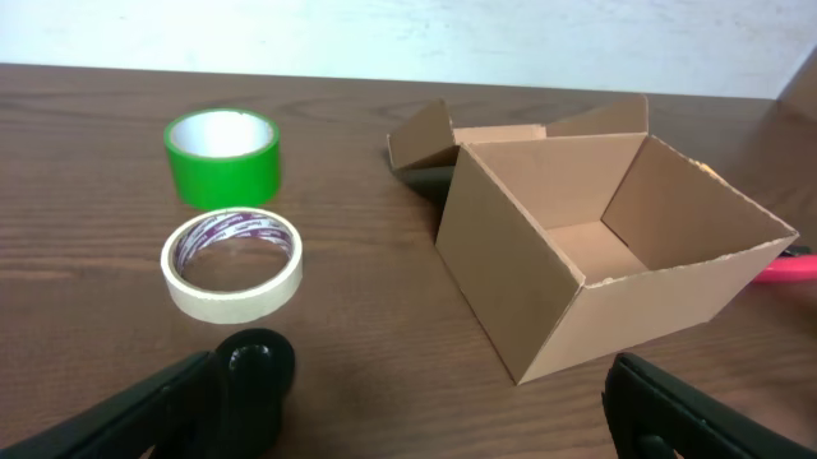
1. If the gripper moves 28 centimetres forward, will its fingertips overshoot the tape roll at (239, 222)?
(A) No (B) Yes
(B) Yes
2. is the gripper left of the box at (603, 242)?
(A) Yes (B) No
(A) Yes
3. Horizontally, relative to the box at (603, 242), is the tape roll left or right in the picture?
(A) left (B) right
(A) left
